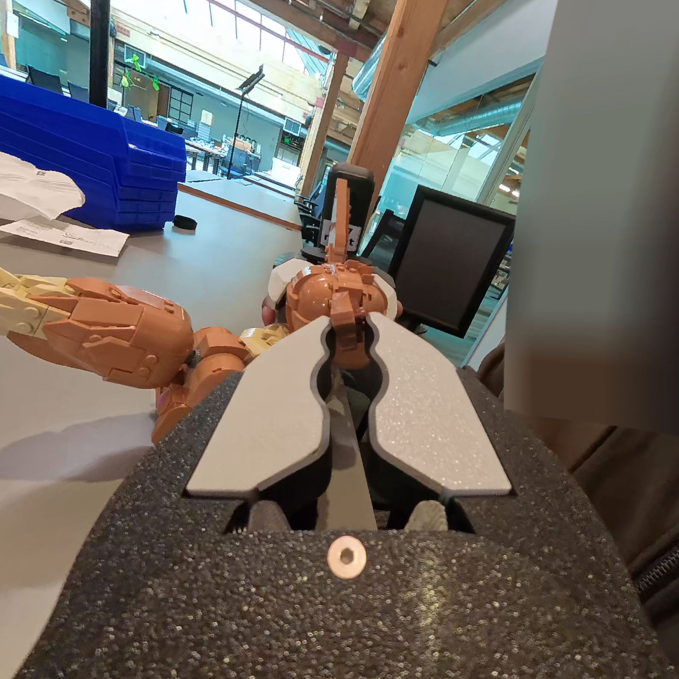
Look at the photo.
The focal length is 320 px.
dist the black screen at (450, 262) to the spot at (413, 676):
80.8 centimeters
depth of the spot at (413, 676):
3.8 centimeters
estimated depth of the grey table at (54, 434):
19.2 centimeters
